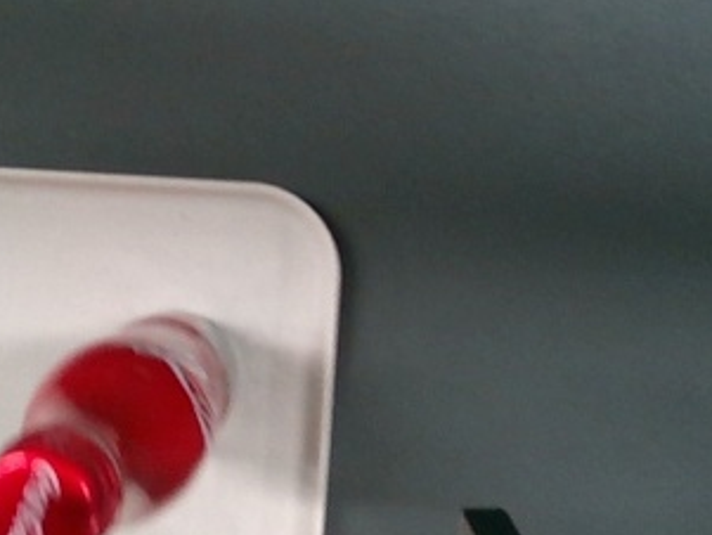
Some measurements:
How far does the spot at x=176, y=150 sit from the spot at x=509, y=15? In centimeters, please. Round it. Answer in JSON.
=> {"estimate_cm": 14}
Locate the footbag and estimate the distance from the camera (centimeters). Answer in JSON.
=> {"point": null, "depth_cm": null}
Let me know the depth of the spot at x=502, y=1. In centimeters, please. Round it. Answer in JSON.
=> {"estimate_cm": 37}
